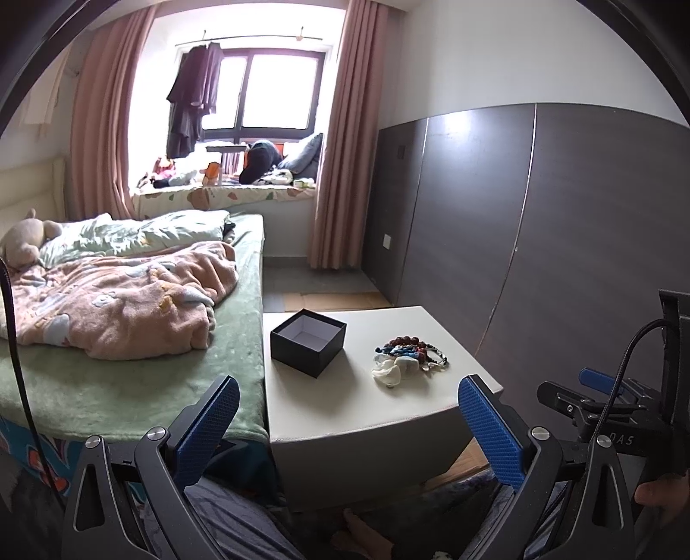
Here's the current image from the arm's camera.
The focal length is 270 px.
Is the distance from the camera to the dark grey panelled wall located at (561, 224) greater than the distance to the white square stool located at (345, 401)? Yes
